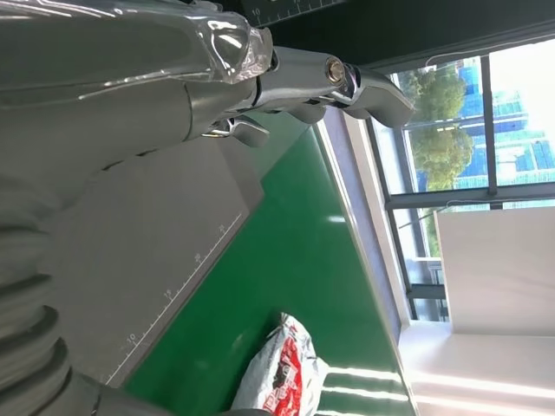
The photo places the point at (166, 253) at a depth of 0.35 m.
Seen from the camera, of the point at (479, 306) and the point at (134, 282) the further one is the point at (479, 306).
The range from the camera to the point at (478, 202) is 2.65 m.
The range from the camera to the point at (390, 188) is 3.02 m.
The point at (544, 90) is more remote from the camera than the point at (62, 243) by 1.86 m.
